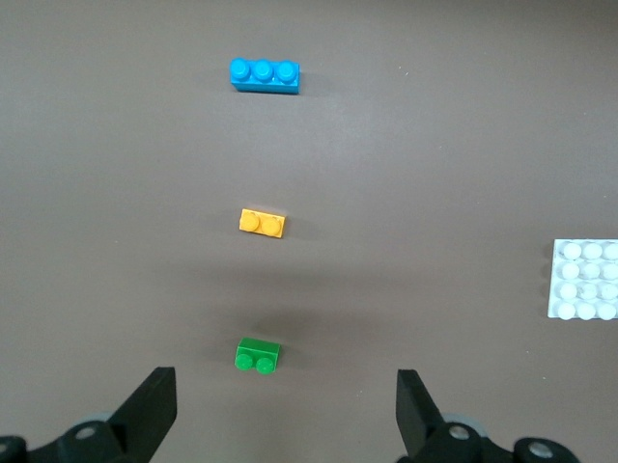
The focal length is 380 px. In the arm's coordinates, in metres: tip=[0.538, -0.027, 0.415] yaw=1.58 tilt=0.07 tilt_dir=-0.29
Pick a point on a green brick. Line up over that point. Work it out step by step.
Green brick: pixel (256, 354)
Going straight down, the gripper lands at: (311, 233)
Error right in the image: about -0.086 m
Error up in the image: about -0.178 m
Image right, in the arm's axes = (cos(yaw), sin(yaw)) = (cos(1.58), sin(1.58)) = (-0.009, 1.000)
Image up, in the arm's axes = (-sin(yaw), cos(yaw)) = (-1.000, -0.009)
Move = error right * image right + error up * image up = -0.086 * (-0.009, 1.000) + (-0.178) * (-1.000, -0.009) = (0.179, -0.084) m
Target = tip + move = (0.538, -0.027) + (0.179, -0.084) = (0.717, -0.111) m
Distance to move = sqrt(0.179^2 + (-0.084)^2) = 0.198 m
Lined up to begin with (within 0.02 m)? 0.198 >= 0.02, so no
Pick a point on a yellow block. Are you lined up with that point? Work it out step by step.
Yellow block: pixel (266, 224)
Going straight down, the gripper lands at: (311, 233)
Error right in the image: about -0.061 m
Error up in the image: about 0.022 m
Image right, in the arm's axes = (cos(yaw), sin(yaw)) = (cos(1.58), sin(1.58)) = (-0.009, 1.000)
Image up, in the arm's axes = (-sin(yaw), cos(yaw)) = (-1.000, -0.009)
Move = error right * image right + error up * image up = -0.061 * (-0.009, 1.000) + 0.022 * (-1.000, -0.009) = (-0.021, -0.061) m
Target = tip + move = (0.538, -0.027) + (-0.021, -0.061) = (0.517, -0.088) m
Distance to move = sqrt((-0.021)^2 + (-0.061)^2) = 0.065 m
Lined up (within 0.02 m)? 0.065 >= 0.02, so no
